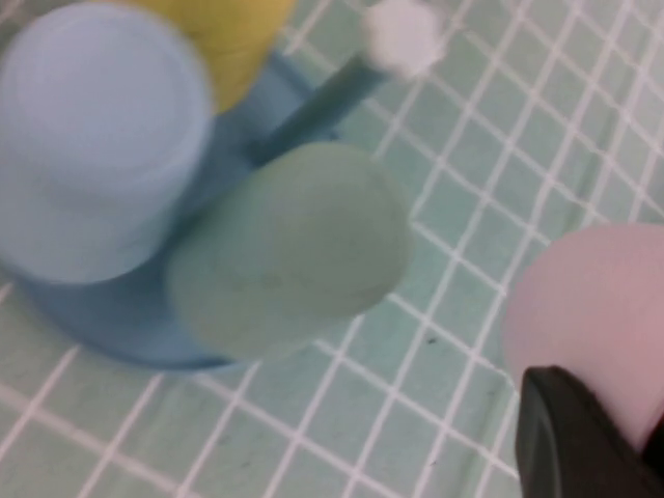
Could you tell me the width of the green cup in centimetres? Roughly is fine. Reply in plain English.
A grasp on the green cup requires a jaw opening of about 6 centimetres.
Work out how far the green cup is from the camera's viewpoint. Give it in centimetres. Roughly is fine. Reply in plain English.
Judging by eye, the green cup is 19 centimetres from the camera.
